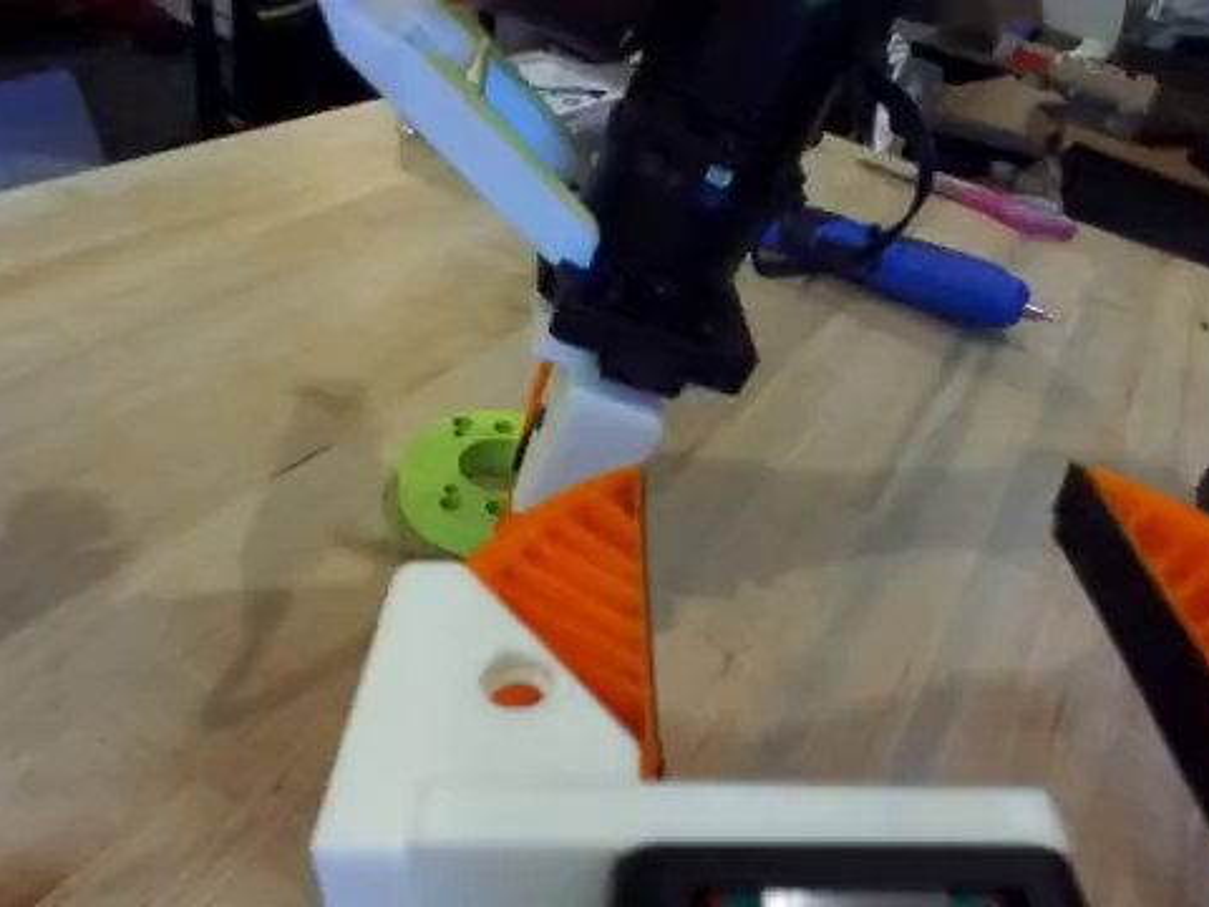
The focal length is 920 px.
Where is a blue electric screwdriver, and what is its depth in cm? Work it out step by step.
Position in the image: (933, 278)
Edge pixels: (899, 301), (916, 240)
Apparent span = sqrt((916 - 899)^2 + (301 - 240)^2) = 63 px
Physical span: about 4.3 cm
Depth = focal length * physical span / apparent span = 920 * 4.3 / 63 = 62.8 cm
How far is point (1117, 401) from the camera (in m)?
0.604
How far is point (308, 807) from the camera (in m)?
0.291
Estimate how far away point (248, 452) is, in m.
0.417
